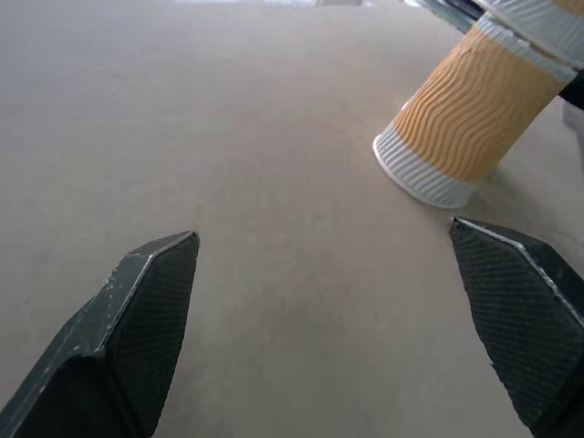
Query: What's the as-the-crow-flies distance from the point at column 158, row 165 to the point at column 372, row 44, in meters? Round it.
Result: I'd say 0.31 meters.
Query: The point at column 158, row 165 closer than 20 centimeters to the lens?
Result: Yes.
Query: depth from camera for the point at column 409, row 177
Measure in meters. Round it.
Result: Depth: 0.20 meters.
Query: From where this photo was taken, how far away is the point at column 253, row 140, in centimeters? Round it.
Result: Looks like 18 centimeters.
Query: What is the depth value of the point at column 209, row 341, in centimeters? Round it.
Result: 10 centimeters from the camera.
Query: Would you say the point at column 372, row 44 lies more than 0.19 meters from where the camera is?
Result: Yes.
